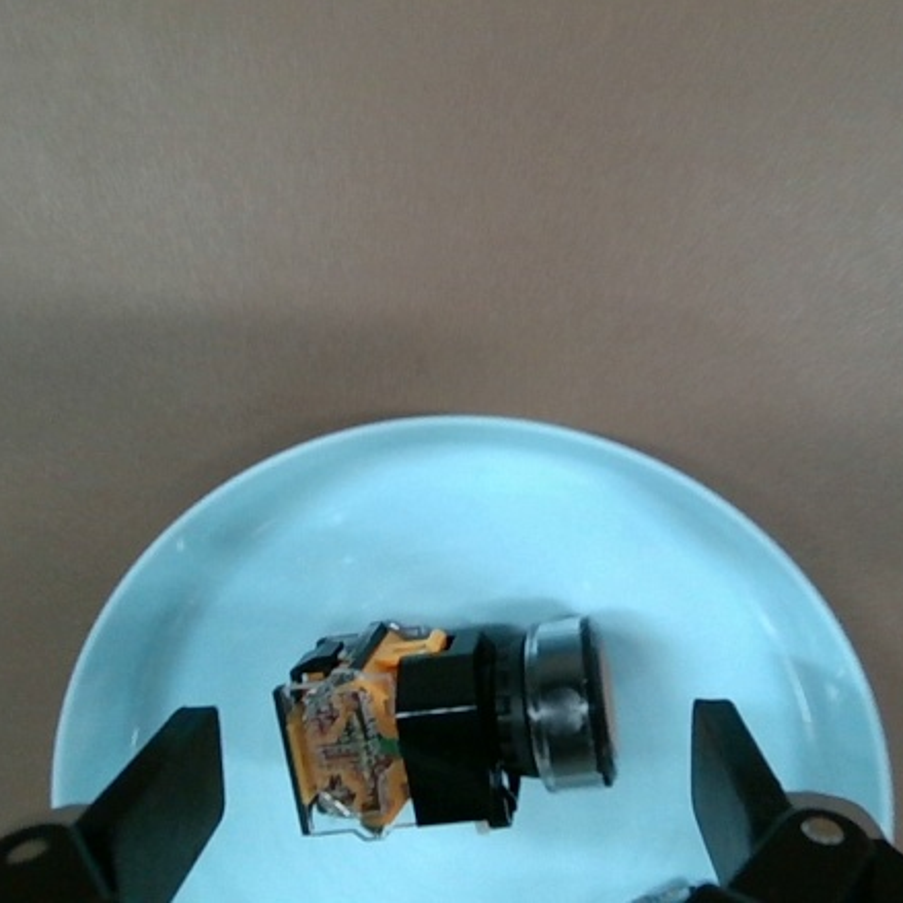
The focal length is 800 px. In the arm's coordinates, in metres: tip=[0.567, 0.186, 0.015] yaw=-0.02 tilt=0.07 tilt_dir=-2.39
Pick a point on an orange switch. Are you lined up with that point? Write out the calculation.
Orange switch: at (435, 729)
Where the gripper would land: (462, 719)
Error right in the picture ≈ -0.005 m
Error up in the picture ≈ 0.002 m
Picture right, in the arm's axes = (cos(yaw), sin(yaw)) = (cos(-0.02), sin(-0.02)) = (1.000, -0.020)
Picture up, in the arm's axes = (-sin(yaw), cos(yaw)) = (0.020, 1.000)
Move = error right × picture right + error up × picture up = -0.005 × (1.000, -0.020) + 0.002 × (0.020, 1.000) = (-0.005, 0.002) m
Target = tip + move = (0.567, 0.186) + (-0.005, 0.002) = (0.562, 0.188) m
Distance to move = √((-0.005)² + 0.002²) = 0.005 m
Lined up (within 0.02 m)? 0.005 < 0.02, so yes
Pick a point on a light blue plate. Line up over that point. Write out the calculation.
Light blue plate: at (465, 511)
Where the gripper would land: (462, 719)
Error right in the picture ≈ -0.001 m
Error up in the picture ≈ 0.039 m
Picture right, in the arm's axes = (cos(yaw), sin(yaw)) = (cos(-0.02), sin(-0.02)) = (1.000, -0.020)
Picture up, in the arm's axes = (-sin(yaw), cos(yaw)) = (0.020, 1.000)
Move = error right × picture right + error up × picture up = -0.001 × (1.000, -0.020) + 0.039 × (0.020, 1.000) = (0.000, 0.039) m
Target = tip + move = (0.567, 0.186) + (0.000, 0.039) = (0.567, 0.225) m
Distance to move = √(0.000² + 0.039²) = 0.039 m
Lined up before the move (within 0.02 m)? 0.039 ≥ 0.02, so no
